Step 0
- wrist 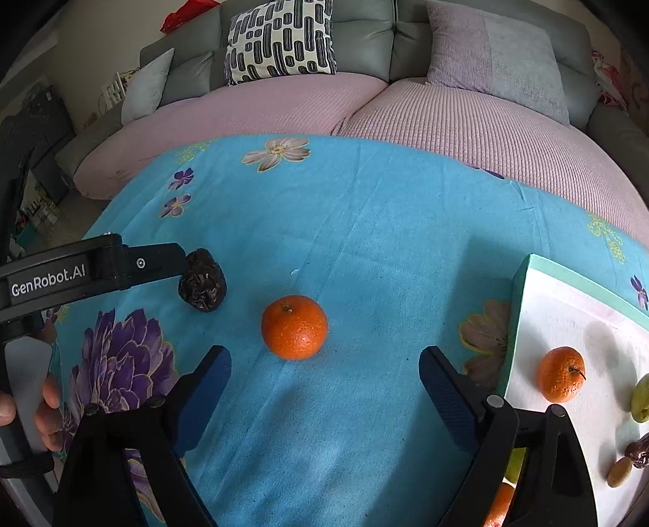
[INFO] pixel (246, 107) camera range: 469 millimeters.
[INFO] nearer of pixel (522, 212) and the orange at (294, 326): The orange at (294, 326).
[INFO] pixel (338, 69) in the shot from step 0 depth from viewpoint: 652 millimeters.
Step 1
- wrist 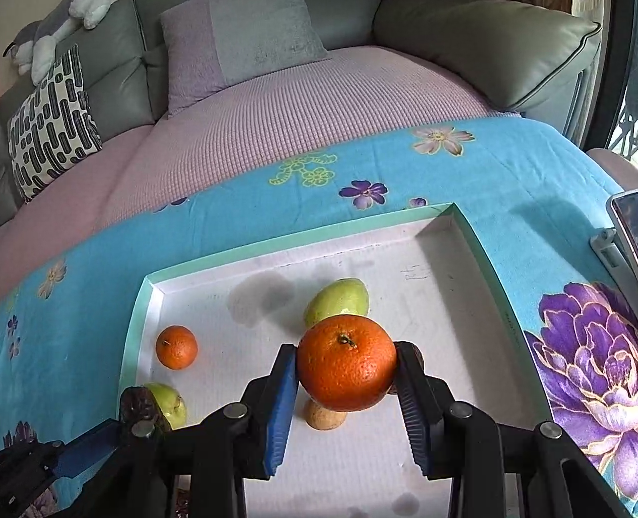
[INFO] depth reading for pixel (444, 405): 75 millimeters.
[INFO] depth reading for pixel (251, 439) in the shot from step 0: 117 millimeters.
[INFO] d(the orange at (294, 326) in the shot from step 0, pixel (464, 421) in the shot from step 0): 95 millimeters.
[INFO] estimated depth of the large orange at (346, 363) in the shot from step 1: 99 millimeters.
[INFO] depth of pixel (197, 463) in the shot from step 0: 105 millimeters.
